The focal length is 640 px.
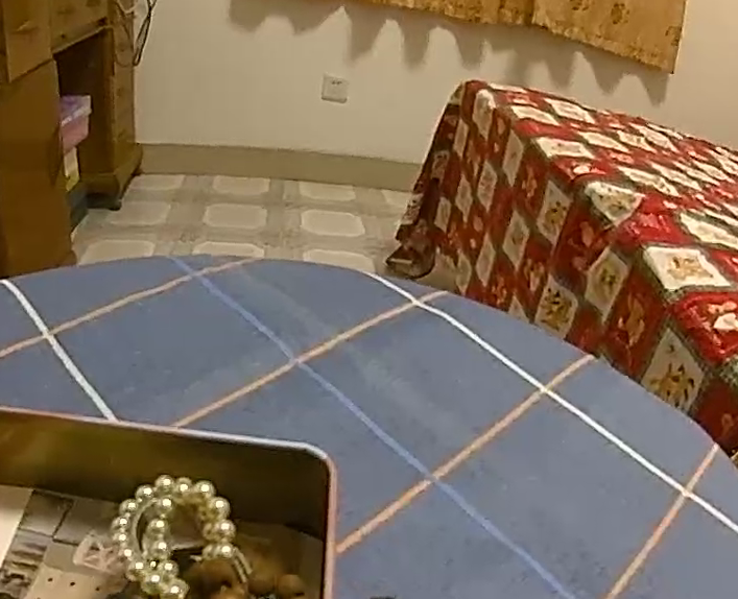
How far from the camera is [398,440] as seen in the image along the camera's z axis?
10.94 inches

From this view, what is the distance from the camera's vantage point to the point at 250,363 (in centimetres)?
30.4

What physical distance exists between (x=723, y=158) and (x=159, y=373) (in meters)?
1.42

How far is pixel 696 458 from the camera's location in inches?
11.71

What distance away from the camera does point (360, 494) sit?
24.9cm

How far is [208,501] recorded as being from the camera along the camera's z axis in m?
0.17

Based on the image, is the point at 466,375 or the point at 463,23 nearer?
the point at 466,375

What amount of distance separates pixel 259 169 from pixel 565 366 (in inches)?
80.45

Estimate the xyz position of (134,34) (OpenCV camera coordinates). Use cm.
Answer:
(-71.7, -92.1, 191.7)

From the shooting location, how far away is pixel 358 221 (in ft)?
6.74

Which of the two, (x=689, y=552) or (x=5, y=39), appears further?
(x=5, y=39)

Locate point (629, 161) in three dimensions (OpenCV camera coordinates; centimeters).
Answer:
(40.0, -22.6, 91.1)

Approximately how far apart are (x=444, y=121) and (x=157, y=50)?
1.13 meters

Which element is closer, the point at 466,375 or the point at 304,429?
the point at 304,429

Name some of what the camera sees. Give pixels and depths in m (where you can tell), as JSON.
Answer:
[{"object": "blue checked tablecloth", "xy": [523, 494], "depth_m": 0.262}, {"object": "metal tin", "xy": [74, 426], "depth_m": 0.194}, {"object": "pearl bracelet", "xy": [173, 525]}]

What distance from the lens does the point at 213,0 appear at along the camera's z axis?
1.95 metres

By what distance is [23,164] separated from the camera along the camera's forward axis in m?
1.09

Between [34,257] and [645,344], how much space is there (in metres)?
1.14
